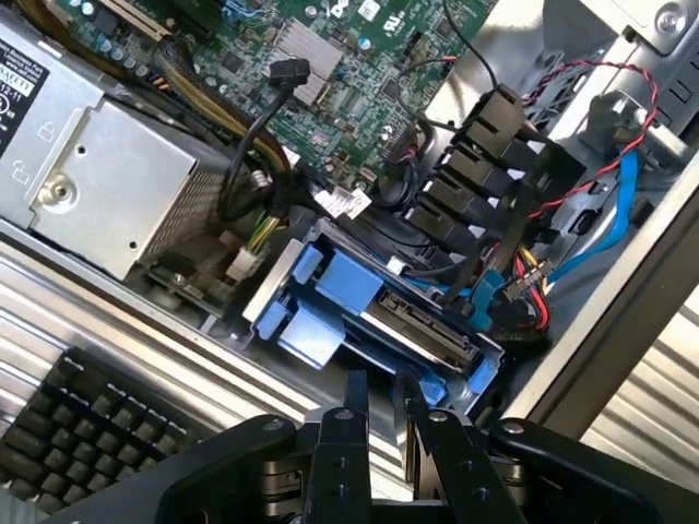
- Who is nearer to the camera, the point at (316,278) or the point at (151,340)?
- the point at (316,278)
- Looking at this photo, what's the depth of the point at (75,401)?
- ~33.7 cm
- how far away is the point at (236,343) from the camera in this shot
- ~20.7 cm
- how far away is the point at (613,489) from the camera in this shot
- ~8.0 cm
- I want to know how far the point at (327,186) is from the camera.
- ~28.0 cm
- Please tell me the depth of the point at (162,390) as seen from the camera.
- ~37.3 cm
